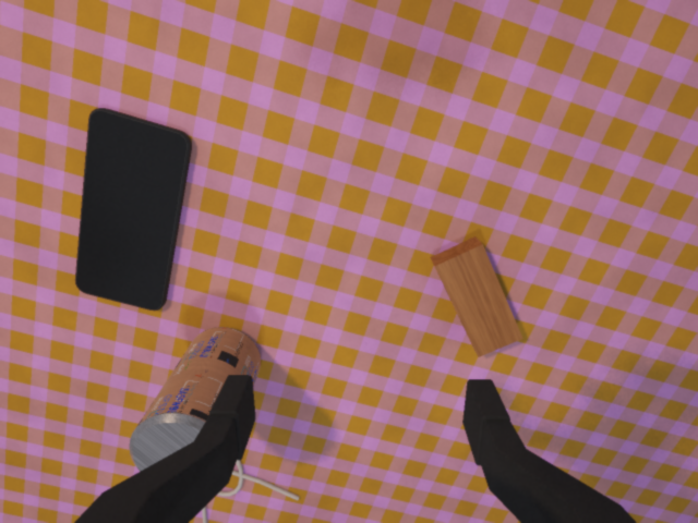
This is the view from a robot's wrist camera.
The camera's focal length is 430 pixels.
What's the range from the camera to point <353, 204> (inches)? 14 in.
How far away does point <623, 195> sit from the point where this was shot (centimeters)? 35 cm.
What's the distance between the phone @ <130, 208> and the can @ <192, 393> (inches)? 6 in.
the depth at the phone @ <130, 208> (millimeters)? 345 mm.
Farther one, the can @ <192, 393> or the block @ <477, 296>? The block.
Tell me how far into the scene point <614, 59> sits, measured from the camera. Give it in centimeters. 31 cm.
